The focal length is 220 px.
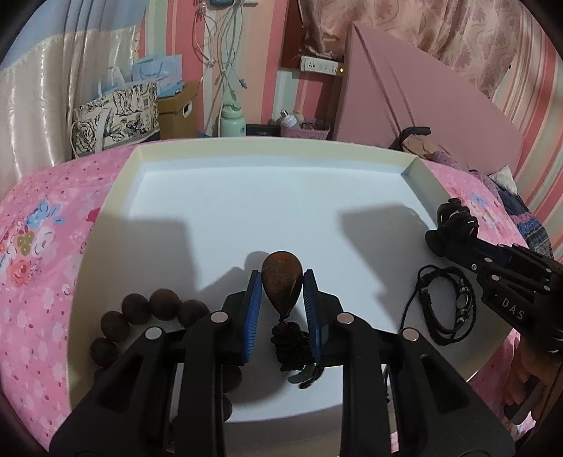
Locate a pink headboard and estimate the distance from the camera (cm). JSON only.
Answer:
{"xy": [404, 97], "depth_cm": 68.2}

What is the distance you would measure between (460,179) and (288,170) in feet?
1.100

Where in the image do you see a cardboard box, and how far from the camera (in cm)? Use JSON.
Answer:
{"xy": [175, 108], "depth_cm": 50.9}

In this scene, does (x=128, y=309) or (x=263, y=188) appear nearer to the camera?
(x=128, y=309)

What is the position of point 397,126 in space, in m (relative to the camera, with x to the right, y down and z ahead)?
(0.491, -0.417, 0.764)

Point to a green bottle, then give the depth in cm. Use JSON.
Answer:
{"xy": [232, 122], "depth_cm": 74.3}

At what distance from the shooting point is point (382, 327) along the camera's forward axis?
12.5 centimetres

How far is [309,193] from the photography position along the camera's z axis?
20.0 centimetres

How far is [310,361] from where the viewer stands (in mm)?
99

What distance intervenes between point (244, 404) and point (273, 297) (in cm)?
6.5

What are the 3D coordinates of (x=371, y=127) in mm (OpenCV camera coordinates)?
(362, -389, 759)

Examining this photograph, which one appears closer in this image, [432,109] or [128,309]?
[128,309]

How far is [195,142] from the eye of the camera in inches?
7.26

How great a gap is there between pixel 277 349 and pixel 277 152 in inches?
6.85

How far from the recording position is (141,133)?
40.3cm

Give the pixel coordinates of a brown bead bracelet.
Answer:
(147, 309)

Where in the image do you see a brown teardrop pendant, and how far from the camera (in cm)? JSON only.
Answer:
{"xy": [283, 286], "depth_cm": 11.4}

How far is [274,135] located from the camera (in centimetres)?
85.9

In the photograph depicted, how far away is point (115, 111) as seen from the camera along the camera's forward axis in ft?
1.107

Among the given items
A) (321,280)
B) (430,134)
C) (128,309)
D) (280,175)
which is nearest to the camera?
(128,309)

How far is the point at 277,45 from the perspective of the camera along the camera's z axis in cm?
60.2

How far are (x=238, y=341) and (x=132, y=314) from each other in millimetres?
77

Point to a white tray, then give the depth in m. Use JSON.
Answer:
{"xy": [267, 197], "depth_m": 0.189}
